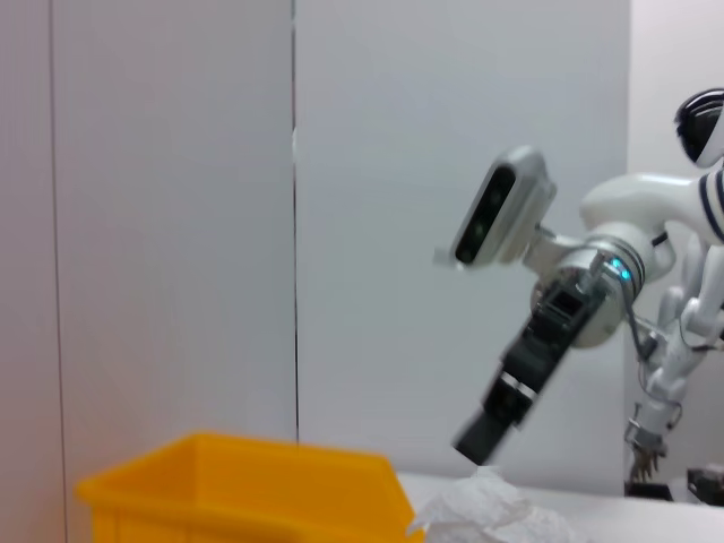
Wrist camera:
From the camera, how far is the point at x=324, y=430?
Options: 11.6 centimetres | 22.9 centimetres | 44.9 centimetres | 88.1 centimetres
88.1 centimetres
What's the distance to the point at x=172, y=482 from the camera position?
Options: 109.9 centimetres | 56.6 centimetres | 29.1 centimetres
56.6 centimetres
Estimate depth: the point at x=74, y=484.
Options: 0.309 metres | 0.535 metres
0.535 metres
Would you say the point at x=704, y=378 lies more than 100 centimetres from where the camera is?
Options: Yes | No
Yes
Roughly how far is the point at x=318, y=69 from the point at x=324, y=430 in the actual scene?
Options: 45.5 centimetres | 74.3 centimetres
45.5 centimetres
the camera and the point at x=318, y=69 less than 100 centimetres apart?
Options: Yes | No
Yes
